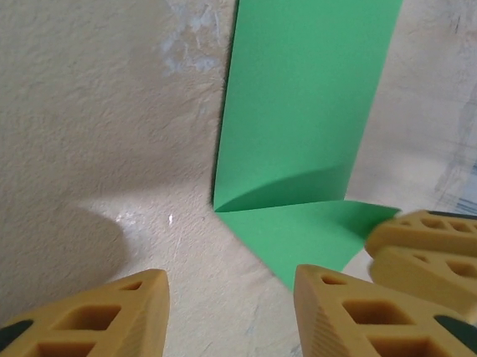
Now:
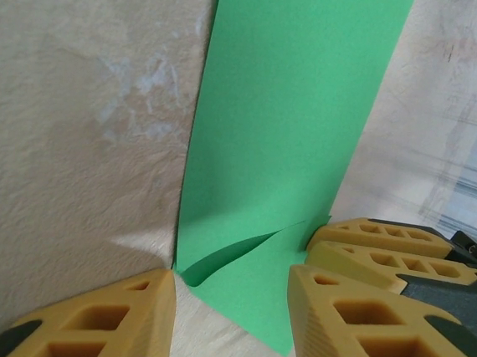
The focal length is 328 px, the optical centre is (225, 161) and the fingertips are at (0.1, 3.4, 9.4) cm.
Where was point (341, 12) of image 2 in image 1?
out of view
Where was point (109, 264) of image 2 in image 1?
[166, 175]
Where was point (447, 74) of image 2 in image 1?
[455, 46]
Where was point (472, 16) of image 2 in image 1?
out of view
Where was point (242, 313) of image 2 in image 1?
[272, 256]
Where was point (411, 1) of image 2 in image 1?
out of view
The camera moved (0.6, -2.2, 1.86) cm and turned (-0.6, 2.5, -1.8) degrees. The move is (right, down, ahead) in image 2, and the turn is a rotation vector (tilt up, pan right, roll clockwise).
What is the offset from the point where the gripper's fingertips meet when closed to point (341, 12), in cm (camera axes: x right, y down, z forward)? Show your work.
Same point in image 1: out of view, so can't triangulate
Depth ≈ 10.8 cm
Right of the camera = (x - centre x) × depth / focal length = (341 - 225) × 10.8 / 328 = 3.8 cm
Down from the camera = (y - centre y) × depth / focal length = (12 - 161) × 10.8 / 328 = -4.9 cm
Offset = (right, down, depth) - fingertips = (3.8, -4.9, 10.8) - (0.1, 3.4, 9.4) = (3.7, -8.3, 1.4) cm
Would closing now pinch that exact spot? no
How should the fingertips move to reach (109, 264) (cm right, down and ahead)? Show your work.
Same point in image 1: (166, 175)
Lens distortion: small
Corrected for the turn = (166, 175) rotated by (0.6, -2.5, 1.8) degrees = (151, 170)
Parallax in y = 170 - 264 = -94 px
Pixels from centre = 170 - 161 = 9 px
Depth = (focal length × move down - pixels from centre × move ahead) / parallax = (328 × (-2.2) - 9 × 1.86) / (-94) = (-721.6 - 16.74) / (-94) = -738.34 / (-94) = 7.9 cm
Right of the camera = (x - centre x) × depth / focal length = (109 - 225) × 7.9 / 328 = -2.8 cm
Down from the camera = (y - centre y) × depth / focal length = (264 - 161) × 7.9 / 328 = 2.5 cm
Offset = (right, down, depth) - fingertips = (-2.8, 2.5, 7.9) - (0.1, 3.4, 9.4) = (-2.9, -0.9, -1.5) cm
Would closing now pinch that exact spot? maybe
